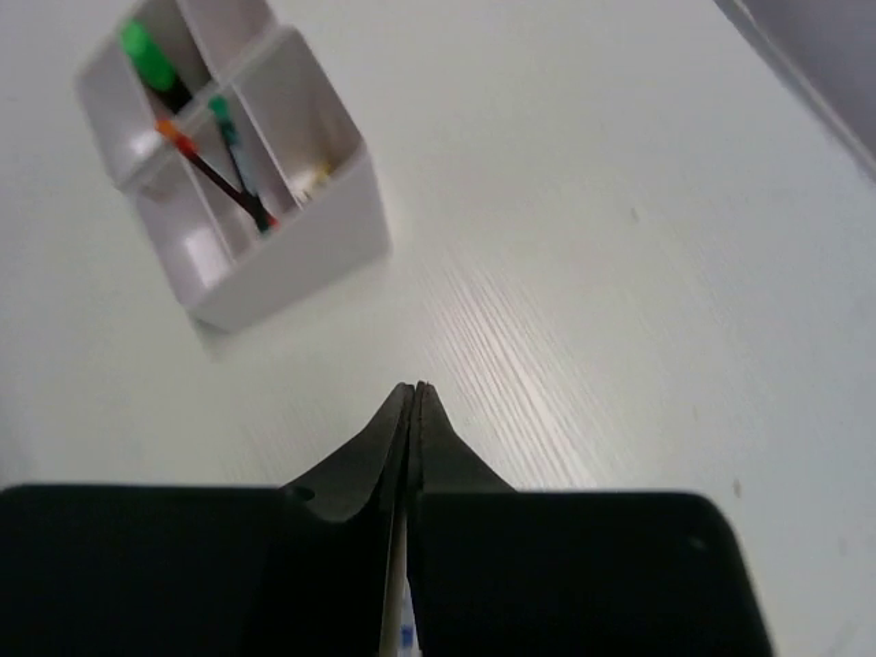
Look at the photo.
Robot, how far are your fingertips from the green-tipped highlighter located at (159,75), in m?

0.325 meters.

